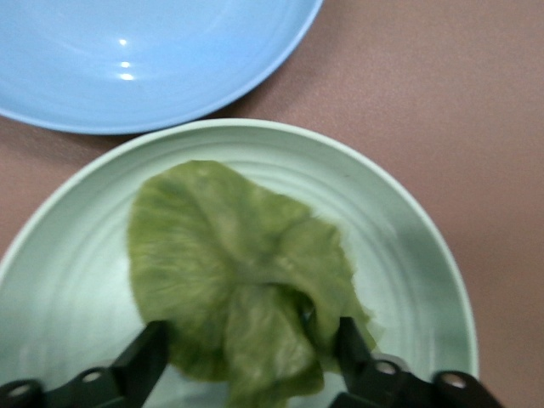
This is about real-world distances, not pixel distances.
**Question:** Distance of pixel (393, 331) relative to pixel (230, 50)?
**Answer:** 15.9cm.

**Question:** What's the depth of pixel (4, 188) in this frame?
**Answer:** 15.2cm.

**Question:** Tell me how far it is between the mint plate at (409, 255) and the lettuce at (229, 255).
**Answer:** 9.0cm.

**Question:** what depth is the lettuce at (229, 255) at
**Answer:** 14.0cm.

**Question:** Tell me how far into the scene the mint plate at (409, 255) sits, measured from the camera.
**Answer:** 16.3cm.

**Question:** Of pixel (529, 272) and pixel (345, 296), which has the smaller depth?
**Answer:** Pixel (345, 296).

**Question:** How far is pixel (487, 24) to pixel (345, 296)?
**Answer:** 16.5cm.

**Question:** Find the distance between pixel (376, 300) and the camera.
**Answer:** 16.6cm.

